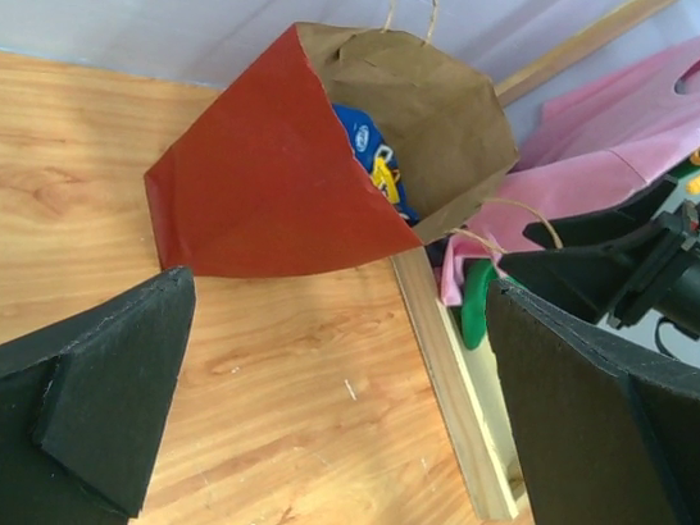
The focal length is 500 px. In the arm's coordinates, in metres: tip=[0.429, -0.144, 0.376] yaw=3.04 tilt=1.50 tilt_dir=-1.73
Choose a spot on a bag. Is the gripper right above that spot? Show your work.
Bag: at (262, 192)
Spot straight below the gripper: (48, 449)
Gap right in the picture: about 0.067 m
Gap up in the picture: about 0.185 m
Picture right, in the arm's axes = (cos(yaw), sin(yaw)) = (cos(3.04), sin(3.04)) = (-0.995, 0.101)
Picture up, in the arm's axes = (-sin(yaw), cos(yaw)) = (-0.101, -0.995)
Move = gap right * picture right + gap up * picture up = 0.067 * (-0.995, 0.101) + 0.185 * (-0.101, -0.995) = (-0.085, -0.177) m
New position = tip + move = (0.429, -0.144) + (-0.085, -0.177) = (0.344, -0.321) m
Length of the move = sqrt((-0.085)^2 + (-0.177)^2) = 0.196 m
Lined up (within 0.02 m)? 0.196 >= 0.02, so no
